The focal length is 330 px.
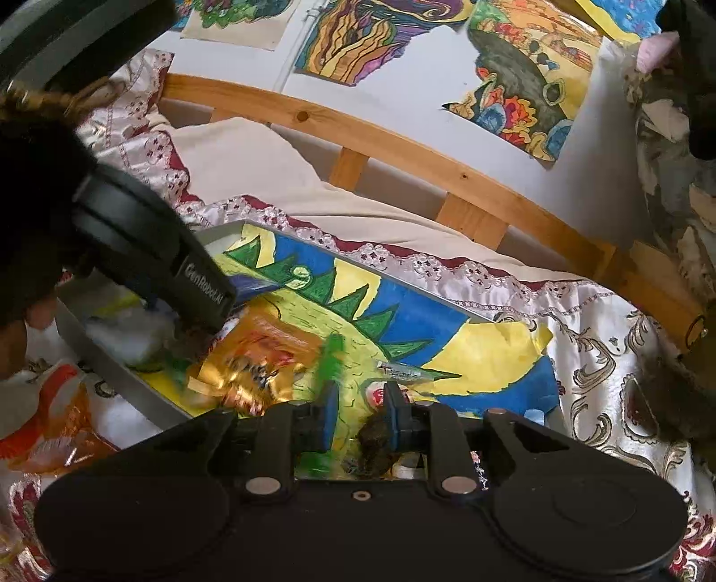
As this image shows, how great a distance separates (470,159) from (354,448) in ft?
1.770

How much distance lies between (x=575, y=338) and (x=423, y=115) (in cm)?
44.3

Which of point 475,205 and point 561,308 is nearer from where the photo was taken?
point 561,308

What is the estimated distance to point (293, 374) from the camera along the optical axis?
0.685 ft

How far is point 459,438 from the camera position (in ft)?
0.249

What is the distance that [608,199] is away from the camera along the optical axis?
0.514 m

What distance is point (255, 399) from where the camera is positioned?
16.9 centimetres

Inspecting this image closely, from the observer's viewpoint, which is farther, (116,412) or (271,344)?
(271,344)

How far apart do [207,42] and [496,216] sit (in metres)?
0.684

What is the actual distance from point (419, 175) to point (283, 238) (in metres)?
0.269

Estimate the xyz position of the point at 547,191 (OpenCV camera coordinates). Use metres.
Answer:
(0.352, -0.222, 0.537)

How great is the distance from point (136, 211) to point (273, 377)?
0.139 meters

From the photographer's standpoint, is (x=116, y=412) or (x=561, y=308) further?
(x=561, y=308)

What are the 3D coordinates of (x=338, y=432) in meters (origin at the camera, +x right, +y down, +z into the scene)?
(-0.014, 0.072, 0.185)

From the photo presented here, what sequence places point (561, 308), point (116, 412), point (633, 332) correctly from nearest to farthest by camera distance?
point (116, 412) → point (633, 332) → point (561, 308)

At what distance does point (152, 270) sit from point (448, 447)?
9.1 cm

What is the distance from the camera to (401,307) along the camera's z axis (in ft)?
1.103

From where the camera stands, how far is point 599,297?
1.195 feet

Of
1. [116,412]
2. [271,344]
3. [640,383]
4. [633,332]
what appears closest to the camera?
[116,412]

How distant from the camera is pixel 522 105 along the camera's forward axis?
18.94 inches

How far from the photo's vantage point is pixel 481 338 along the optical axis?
321mm

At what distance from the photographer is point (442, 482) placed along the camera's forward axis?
57mm

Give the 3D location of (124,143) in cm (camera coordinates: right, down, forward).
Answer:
(-31.4, -21.8, 31.8)
